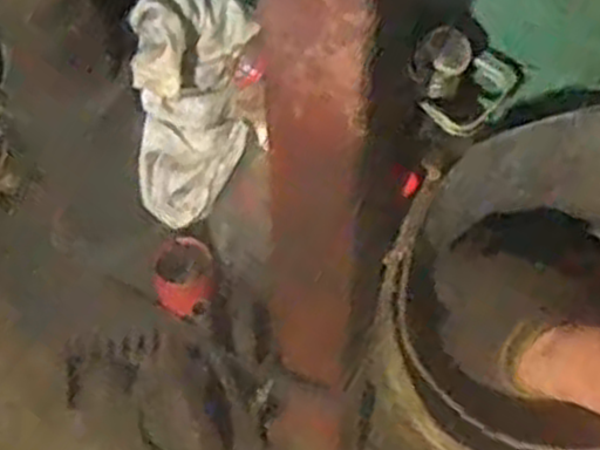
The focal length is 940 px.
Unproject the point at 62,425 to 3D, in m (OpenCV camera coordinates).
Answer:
(-0.388, 0.329, 1.499)

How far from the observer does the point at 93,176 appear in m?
1.469

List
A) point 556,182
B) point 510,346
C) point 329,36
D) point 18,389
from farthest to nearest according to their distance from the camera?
point 18,389
point 556,182
point 510,346
point 329,36

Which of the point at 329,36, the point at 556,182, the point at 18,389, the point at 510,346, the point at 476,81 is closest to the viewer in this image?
the point at 329,36

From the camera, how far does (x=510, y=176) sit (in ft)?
2.614

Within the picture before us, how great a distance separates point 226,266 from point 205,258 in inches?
1.18

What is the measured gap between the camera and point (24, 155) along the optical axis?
145.5 cm

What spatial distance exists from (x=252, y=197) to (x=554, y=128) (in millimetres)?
332

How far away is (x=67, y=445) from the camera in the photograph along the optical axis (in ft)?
4.893

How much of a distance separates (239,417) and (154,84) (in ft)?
2.332

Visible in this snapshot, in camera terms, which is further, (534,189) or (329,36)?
(534,189)

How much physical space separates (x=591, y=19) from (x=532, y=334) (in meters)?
0.291

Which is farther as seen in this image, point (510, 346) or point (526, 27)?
point (526, 27)

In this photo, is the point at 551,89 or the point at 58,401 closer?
the point at 551,89

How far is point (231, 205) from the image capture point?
987 millimetres

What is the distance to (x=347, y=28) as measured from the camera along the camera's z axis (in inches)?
20.90

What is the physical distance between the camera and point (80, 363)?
59.33 inches

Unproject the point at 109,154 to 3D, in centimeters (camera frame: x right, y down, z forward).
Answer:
(-29.8, -11.1, 145.9)

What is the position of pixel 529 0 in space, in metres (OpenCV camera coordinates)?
(0.189, -0.185, 0.797)

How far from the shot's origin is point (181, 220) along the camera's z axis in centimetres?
96.7

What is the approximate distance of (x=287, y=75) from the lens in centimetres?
58.7

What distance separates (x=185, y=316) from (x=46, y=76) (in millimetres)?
559

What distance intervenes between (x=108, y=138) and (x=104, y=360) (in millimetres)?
365
